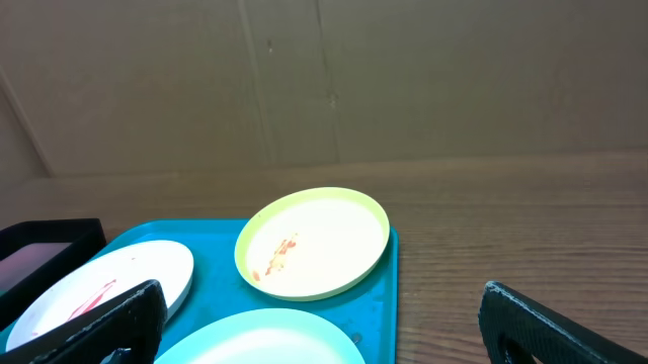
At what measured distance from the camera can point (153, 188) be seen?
69.5 centimetres

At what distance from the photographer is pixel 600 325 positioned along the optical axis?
260 mm

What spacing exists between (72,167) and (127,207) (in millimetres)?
398

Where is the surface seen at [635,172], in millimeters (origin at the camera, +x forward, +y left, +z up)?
(447, -432, 11)

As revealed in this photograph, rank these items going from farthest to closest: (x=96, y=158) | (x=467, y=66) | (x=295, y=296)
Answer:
(x=96, y=158) > (x=467, y=66) > (x=295, y=296)

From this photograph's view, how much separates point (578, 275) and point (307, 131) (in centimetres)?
47.6

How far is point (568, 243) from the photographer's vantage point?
0.35 meters

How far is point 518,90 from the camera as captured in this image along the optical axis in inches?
20.46

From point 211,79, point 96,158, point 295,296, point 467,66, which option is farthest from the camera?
point 96,158

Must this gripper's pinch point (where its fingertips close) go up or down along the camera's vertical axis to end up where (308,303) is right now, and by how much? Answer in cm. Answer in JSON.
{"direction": "down", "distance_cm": 8.8}

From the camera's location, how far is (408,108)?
1.903 feet

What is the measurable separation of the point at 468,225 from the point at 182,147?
0.62m

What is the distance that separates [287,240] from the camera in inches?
16.50

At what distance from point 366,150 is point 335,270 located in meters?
0.33

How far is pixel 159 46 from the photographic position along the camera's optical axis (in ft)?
2.15

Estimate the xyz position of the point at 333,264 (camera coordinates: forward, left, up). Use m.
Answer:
(0.367, -0.014, -0.094)

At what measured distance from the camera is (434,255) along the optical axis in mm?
366

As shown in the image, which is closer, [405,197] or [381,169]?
[405,197]

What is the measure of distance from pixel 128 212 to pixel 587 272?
677 millimetres

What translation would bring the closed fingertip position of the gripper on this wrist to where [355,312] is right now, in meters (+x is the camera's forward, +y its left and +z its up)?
(0.214, -0.033, -0.090)

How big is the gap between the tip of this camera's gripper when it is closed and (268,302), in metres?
0.27

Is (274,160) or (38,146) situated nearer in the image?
(274,160)

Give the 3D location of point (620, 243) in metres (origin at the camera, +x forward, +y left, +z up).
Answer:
(0.334, -0.307, -0.064)

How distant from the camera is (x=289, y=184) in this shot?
59.9 cm

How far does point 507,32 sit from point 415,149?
0.749 feet

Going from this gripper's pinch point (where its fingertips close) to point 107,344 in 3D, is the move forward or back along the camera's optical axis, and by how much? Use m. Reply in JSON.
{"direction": "back", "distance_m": 0.024}

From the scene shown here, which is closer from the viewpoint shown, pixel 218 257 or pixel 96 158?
pixel 218 257
